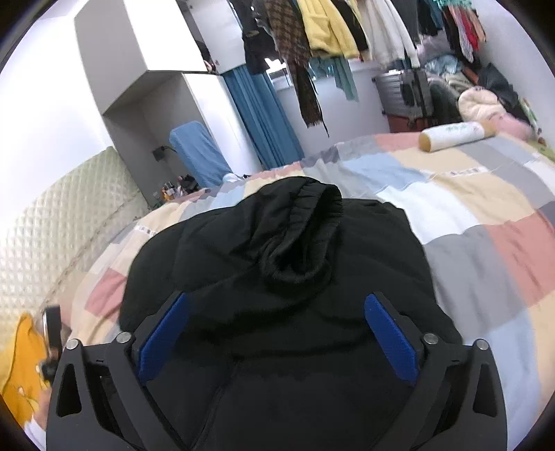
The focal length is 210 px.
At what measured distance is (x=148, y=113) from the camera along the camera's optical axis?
112.6 centimetres

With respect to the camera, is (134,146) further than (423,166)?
Yes

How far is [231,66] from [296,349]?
2051mm

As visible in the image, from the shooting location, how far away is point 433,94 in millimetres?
1030

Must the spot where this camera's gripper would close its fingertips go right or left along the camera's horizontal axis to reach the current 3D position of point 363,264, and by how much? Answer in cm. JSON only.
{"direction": "right", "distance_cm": 7.5}

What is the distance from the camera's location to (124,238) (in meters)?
0.673

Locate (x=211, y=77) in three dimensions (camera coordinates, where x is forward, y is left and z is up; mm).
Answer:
(1306, 510, 1220)

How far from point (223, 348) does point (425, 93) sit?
73.36 inches

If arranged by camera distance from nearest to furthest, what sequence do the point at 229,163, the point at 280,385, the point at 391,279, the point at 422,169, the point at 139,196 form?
the point at 391,279 < the point at 280,385 < the point at 422,169 < the point at 139,196 < the point at 229,163

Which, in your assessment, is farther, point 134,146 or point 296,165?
point 134,146

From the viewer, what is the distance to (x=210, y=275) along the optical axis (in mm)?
199

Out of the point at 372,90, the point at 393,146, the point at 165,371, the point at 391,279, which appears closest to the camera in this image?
the point at 391,279

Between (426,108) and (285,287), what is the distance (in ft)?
5.808

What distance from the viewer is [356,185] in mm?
489

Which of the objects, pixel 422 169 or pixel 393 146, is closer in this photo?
pixel 422 169

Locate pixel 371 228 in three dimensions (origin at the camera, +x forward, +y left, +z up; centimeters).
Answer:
(19.7, -9.5, 0.2)

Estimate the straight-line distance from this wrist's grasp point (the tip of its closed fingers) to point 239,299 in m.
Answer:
0.073

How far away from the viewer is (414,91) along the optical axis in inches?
41.84

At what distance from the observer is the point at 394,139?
0.640 metres

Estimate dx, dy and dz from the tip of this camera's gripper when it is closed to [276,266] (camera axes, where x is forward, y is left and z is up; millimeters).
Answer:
(52, 0, 6)

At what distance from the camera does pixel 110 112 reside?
840mm

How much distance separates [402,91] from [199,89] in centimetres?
146.6

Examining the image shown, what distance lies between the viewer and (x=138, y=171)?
1076 millimetres

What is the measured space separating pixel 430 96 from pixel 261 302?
1833mm

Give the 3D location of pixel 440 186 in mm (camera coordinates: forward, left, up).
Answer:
(357, -363, 98)

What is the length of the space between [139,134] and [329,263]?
4.898ft

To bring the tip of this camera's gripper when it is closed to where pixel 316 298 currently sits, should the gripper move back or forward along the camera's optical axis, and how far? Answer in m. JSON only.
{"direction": "forward", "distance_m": 0.047}
